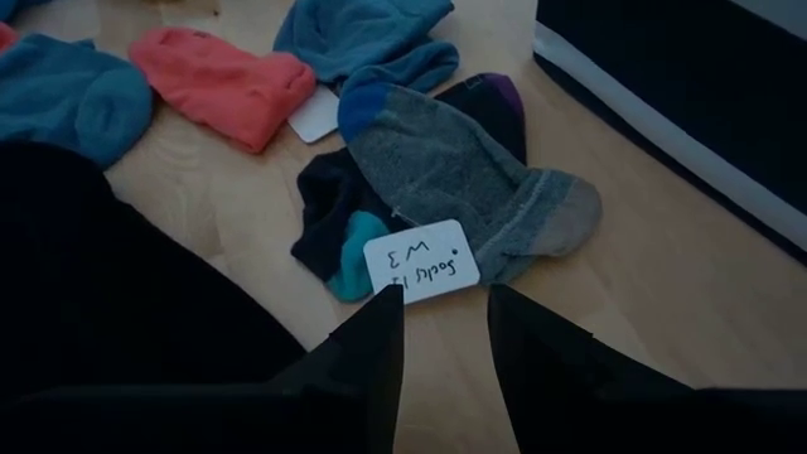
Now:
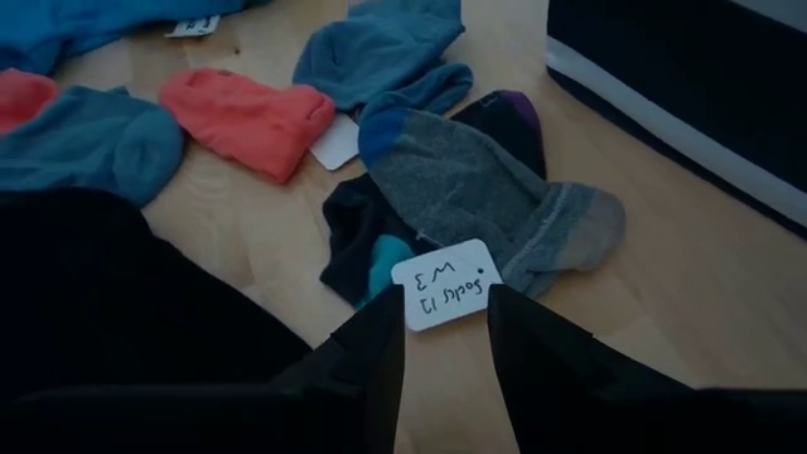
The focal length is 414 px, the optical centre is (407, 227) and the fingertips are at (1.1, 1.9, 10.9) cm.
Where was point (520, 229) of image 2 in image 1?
[497, 212]
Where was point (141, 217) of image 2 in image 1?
[104, 179]
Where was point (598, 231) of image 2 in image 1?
[574, 219]
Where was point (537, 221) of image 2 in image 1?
[515, 205]
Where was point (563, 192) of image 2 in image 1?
[542, 178]
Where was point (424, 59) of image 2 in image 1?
[410, 35]
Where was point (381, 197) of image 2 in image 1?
[358, 172]
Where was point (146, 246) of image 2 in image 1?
[112, 212]
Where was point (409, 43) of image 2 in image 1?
[396, 17]
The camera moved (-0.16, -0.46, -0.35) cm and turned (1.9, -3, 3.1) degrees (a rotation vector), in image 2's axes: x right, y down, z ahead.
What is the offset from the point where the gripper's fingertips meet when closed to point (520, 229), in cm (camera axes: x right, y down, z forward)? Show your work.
Same point in image 1: (497, 212)
Lens distortion: small
Without the rotation = (497, 212) rotated by (-1.9, 3, -3.1) degrees = (519, 220)
Shift in y = 220 - 229 = -9 px, too small to triangulate
Depth by eye ≈ 21.3 cm
Right of the camera = (x - centre x) * depth / focal length = (520 - 407) * 21.3 / 414 = 5.8 cm
Down from the camera = (y - centre y) * depth / focal length = (229 - 227) * 21.3 / 414 = 0.1 cm
From the fingertips = (right, down, depth) - fingertips = (5.8, 0.1, 21.3) - (1.1, 1.9, 10.9) = (4.7, -1.8, 10.4) cm
Between the fingers? no
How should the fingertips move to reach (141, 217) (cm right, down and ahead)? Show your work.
Same point in image 1: (104, 179)
Lens distortion: small
Without the rotation = (104, 179) rotated by (-1.9, 3, -3.1) degrees = (135, 210)
Shift in y = 210 - 217 = -7 px, too small to triangulate
Depth by eye ≈ 24.1 cm
Right of the camera ≈ -15.7 cm
Down from the camera ≈ -0.6 cm
From the fingertips = (right, down, depth) - fingertips = (-15.7, -0.6, 24.1) - (1.1, 1.9, 10.9) = (-16.8, -2.5, 13.2) cm
Between the fingers? no
